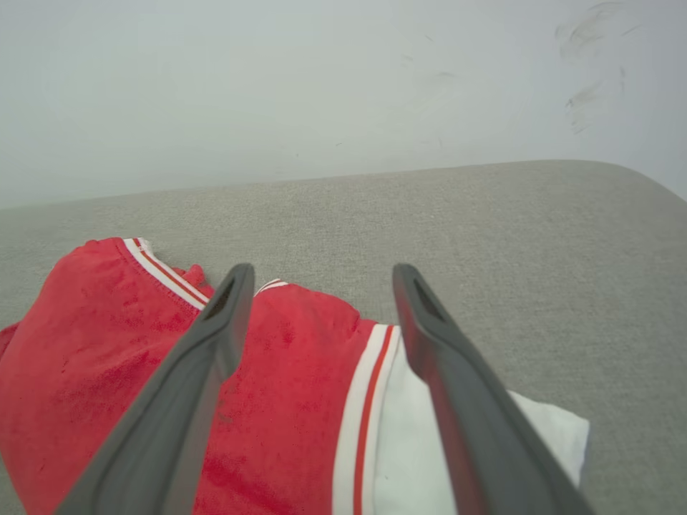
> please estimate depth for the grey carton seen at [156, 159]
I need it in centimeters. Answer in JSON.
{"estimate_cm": null}
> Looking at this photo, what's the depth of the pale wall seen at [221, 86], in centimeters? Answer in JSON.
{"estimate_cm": 50.6}
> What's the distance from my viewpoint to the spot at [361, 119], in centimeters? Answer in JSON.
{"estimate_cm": 54.0}
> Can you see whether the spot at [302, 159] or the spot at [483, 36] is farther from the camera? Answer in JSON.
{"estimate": "spot at [302, 159]"}
